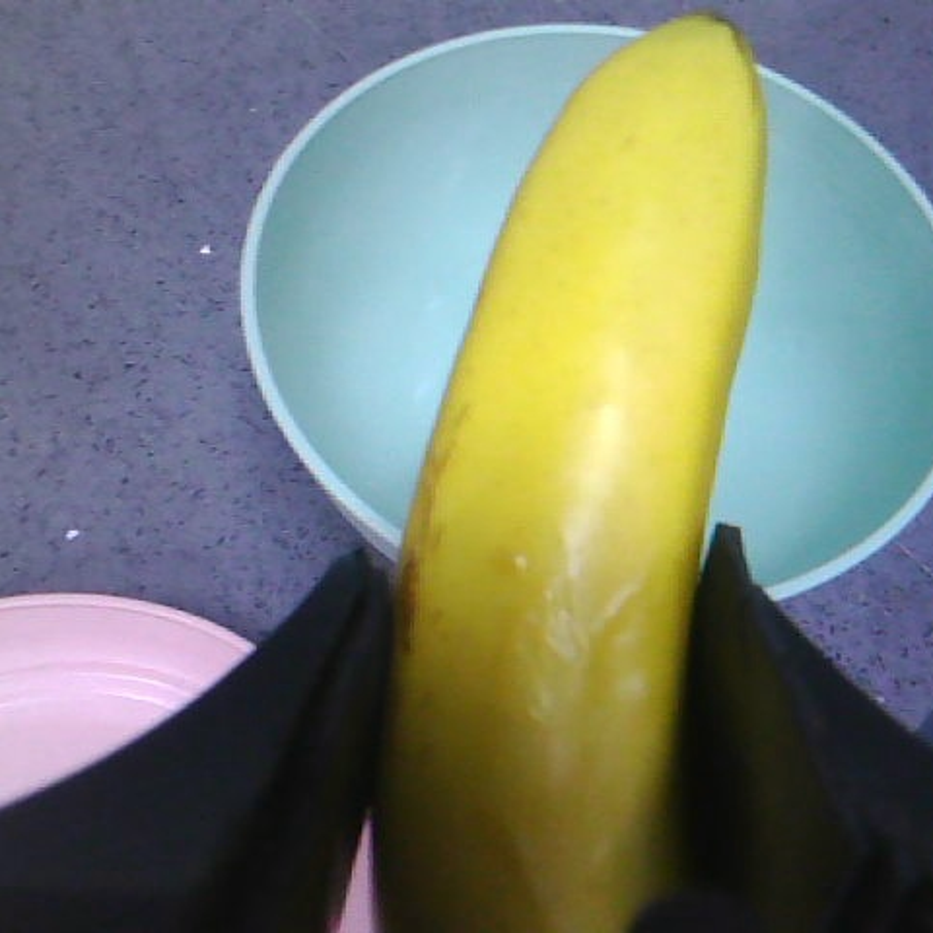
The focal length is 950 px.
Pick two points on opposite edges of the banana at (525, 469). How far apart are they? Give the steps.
True size: about 3.5 cm
Edges: (427, 457), (708, 493)
Size in the image = sqrt((708 - 427)^2 + (493 - 457)^2) = 283 px
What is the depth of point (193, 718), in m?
0.081
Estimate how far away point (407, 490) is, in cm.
29.0
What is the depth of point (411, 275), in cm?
32.5
